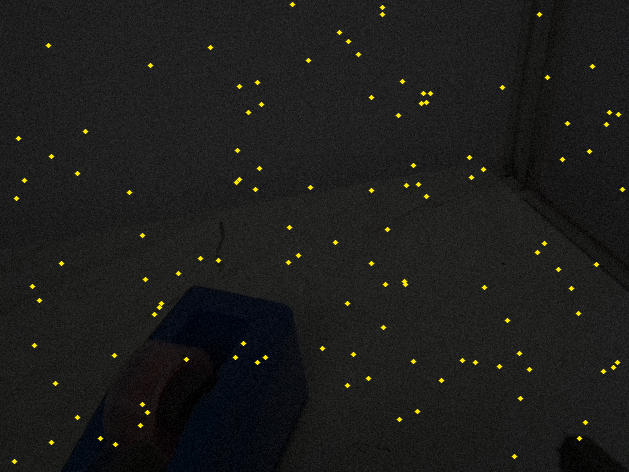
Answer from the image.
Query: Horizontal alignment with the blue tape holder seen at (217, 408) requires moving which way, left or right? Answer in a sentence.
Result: That's left.
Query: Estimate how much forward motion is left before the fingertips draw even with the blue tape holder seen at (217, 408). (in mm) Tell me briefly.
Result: The blue tape holder seen at (217, 408): 50 mm.
